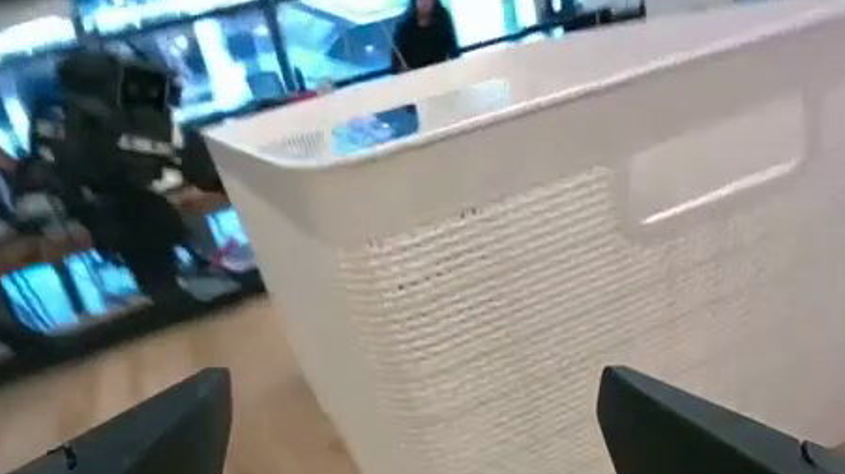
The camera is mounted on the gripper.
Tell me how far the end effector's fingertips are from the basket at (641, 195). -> About 14.3cm from the basket.
